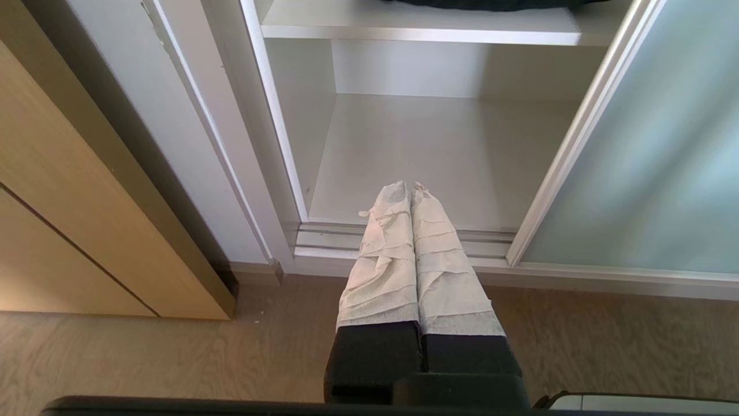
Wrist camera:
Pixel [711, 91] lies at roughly forty-seven centimetres from the camera.
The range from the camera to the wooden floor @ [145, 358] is eighty-three centimetres.
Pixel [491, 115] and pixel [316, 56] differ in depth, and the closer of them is pixel [316, 56].
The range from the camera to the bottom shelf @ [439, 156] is one hundred five centimetres.
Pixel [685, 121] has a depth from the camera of fifty-one centimetres.
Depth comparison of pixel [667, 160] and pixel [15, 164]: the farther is pixel [667, 160].
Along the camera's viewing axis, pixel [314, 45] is eighty-seven centimetres out.
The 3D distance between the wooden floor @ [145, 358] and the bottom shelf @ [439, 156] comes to eighty-seven centimetres.
